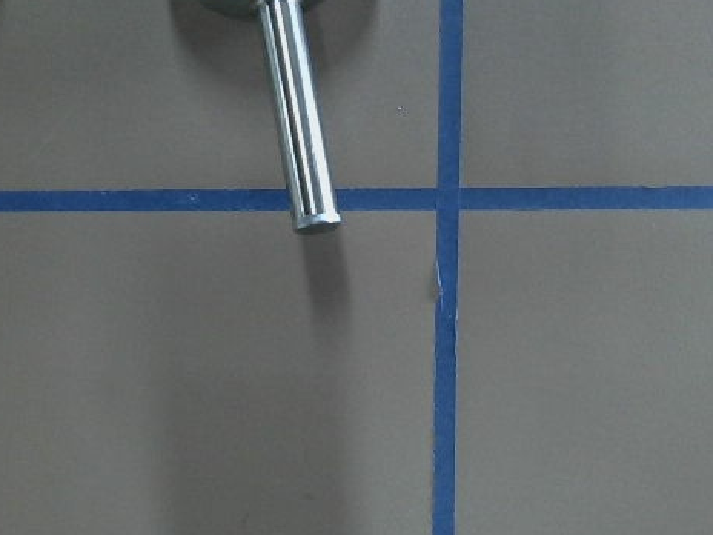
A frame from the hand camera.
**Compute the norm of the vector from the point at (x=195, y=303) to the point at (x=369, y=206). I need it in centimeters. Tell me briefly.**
The vector from the point at (x=195, y=303) to the point at (x=369, y=206) has a length of 9.3cm.

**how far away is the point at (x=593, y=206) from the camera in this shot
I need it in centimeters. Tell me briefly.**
From the viewpoint of this photo, the point at (x=593, y=206) is 31.8cm away.

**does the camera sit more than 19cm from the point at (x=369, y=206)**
yes

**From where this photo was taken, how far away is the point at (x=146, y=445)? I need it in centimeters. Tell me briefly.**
The distance between the lens and the point at (x=146, y=445) is 33.3cm.

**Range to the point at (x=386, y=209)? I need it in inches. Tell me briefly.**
In camera coordinates, the point at (x=386, y=209) has a depth of 12.8in.

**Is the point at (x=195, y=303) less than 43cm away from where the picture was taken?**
yes

